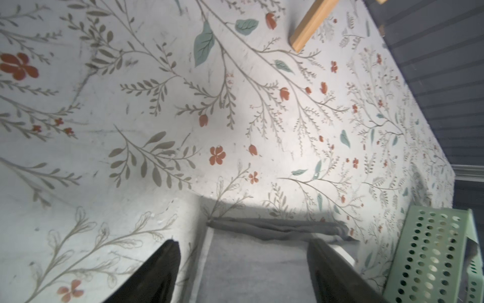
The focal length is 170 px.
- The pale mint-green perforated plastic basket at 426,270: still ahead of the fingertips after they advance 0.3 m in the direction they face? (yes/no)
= No
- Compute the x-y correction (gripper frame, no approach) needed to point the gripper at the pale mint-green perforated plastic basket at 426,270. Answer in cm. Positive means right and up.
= 32.4, -22.1
